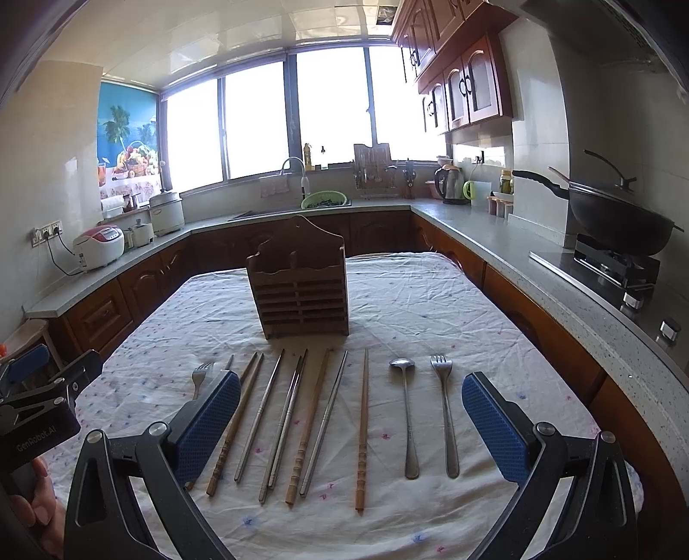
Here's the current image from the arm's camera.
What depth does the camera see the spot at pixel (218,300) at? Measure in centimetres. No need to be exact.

58 centimetres

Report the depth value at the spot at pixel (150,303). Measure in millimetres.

1136 millimetres

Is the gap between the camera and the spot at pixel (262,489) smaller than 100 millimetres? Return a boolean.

False

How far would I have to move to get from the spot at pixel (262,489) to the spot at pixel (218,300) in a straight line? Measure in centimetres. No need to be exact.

48 centimetres

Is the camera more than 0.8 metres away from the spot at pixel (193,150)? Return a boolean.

True

